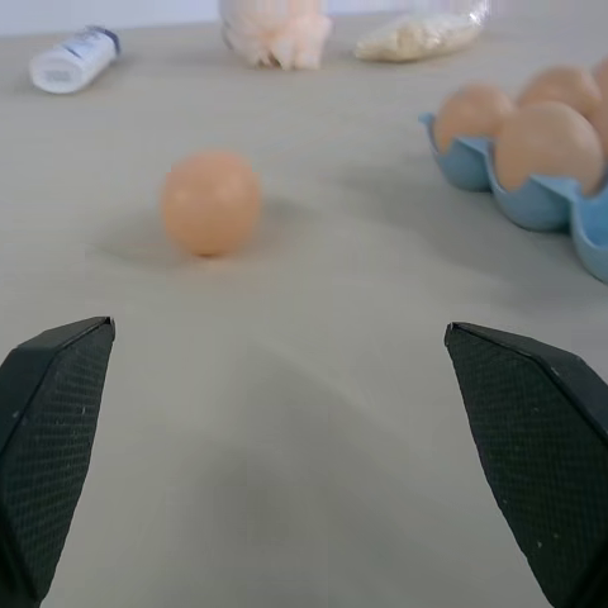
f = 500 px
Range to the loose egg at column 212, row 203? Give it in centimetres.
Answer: 19.2 cm.
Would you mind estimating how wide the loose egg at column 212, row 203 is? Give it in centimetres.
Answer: About 4.1 cm.
